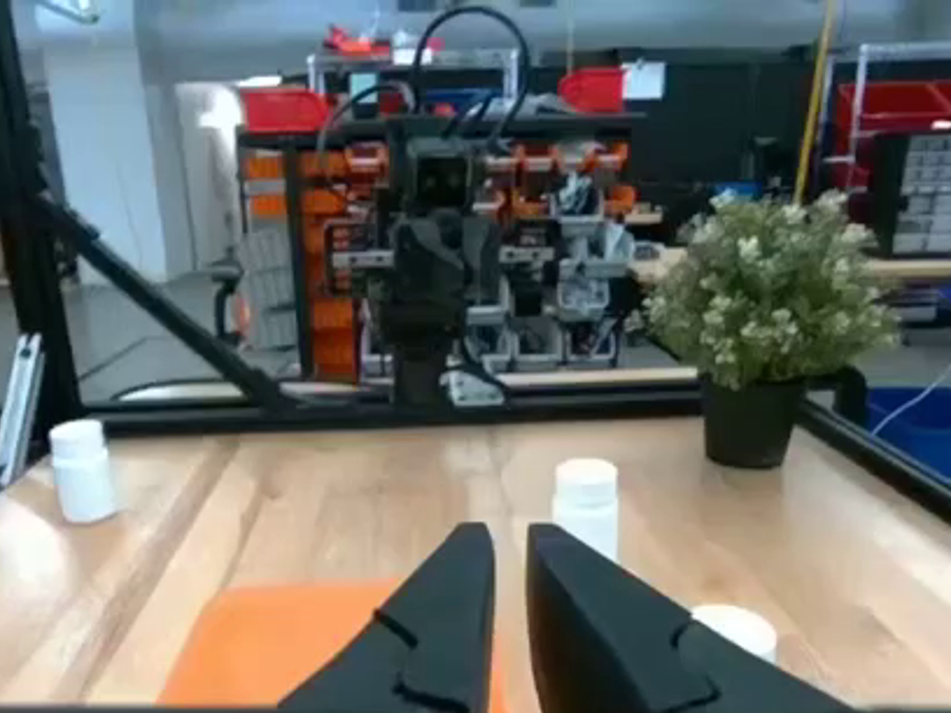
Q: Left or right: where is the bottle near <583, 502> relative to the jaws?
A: right
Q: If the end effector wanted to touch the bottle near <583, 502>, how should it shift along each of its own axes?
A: right by 7.8 cm / down by 14.1 cm / forward by 30.0 cm
